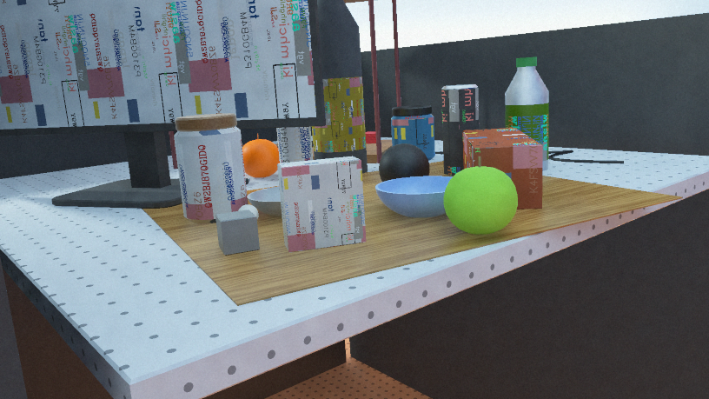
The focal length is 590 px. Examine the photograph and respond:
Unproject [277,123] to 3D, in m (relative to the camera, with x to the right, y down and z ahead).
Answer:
(-0.103, -0.101, 0.785)

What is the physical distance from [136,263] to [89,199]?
337mm

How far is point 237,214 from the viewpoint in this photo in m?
0.57

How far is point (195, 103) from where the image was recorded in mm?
824

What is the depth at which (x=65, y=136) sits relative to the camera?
125.8 cm

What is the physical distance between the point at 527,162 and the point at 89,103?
2.132ft

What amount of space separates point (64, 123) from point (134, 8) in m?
0.23

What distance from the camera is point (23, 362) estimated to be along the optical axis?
126.0cm

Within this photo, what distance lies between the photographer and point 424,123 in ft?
3.42

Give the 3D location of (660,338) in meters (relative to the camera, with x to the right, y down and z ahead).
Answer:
(0.564, 0.256, 1.089)

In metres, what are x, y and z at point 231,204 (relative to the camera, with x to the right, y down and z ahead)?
(-0.143, 0.006, 0.685)

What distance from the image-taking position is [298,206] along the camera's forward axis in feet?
1.78

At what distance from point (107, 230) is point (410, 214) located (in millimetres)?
354

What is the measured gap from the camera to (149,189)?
0.89 m

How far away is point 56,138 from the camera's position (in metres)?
1.25

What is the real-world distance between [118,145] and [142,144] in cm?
49.5

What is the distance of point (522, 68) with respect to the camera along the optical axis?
0.87 metres

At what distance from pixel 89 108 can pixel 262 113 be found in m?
0.30
